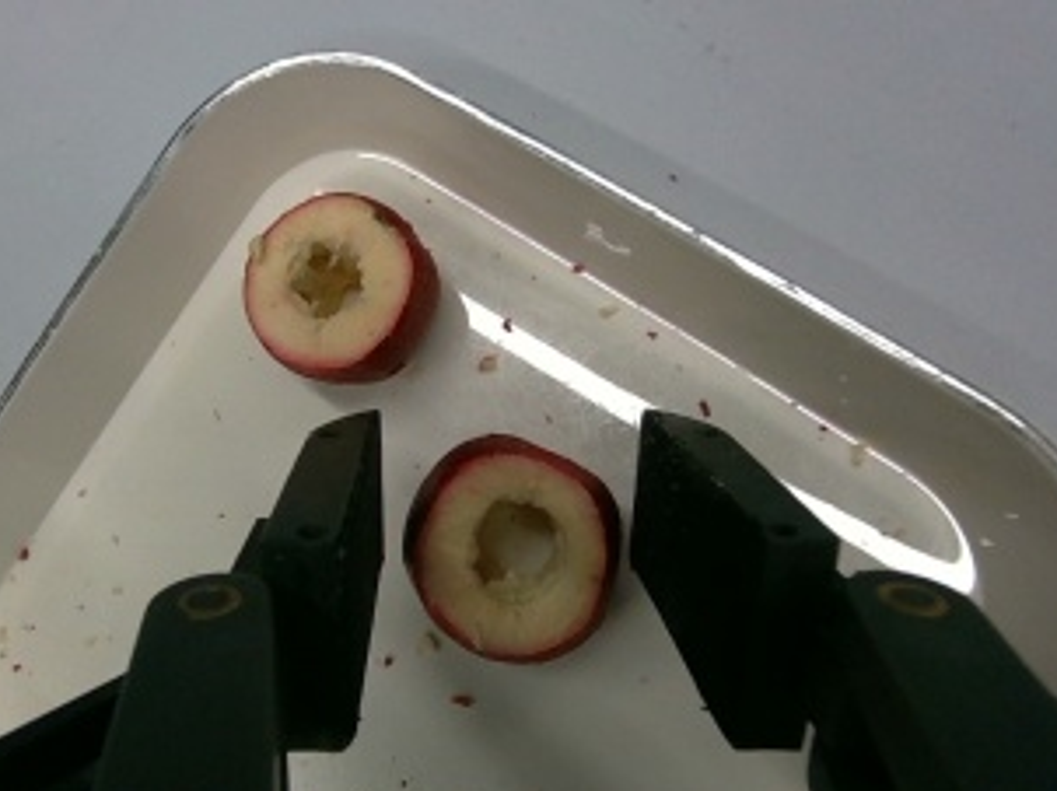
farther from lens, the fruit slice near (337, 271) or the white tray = the white tray
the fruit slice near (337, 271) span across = 0.029 m
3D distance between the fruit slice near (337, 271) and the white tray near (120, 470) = 0.059 m
